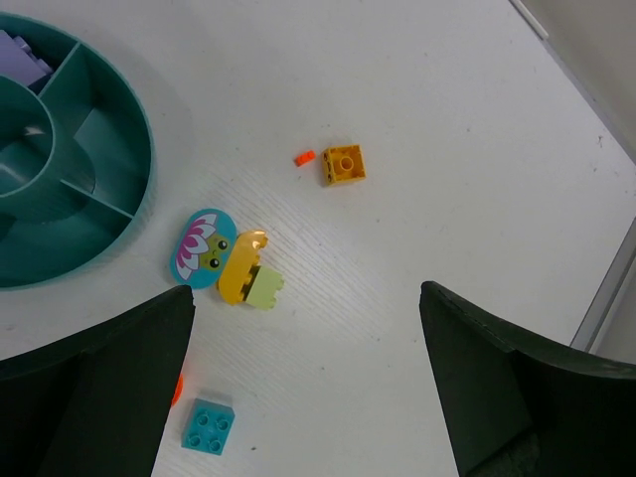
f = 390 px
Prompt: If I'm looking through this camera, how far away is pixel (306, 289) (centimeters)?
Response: ~35.2 cm.

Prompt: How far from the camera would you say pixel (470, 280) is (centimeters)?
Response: ~41.4 cm.

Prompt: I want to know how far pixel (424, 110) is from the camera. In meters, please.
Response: ~0.408 m.

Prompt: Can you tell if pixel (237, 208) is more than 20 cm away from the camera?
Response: Yes.

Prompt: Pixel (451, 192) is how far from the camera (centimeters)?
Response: ~41.3 cm.

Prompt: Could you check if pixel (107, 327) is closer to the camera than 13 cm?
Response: Yes.

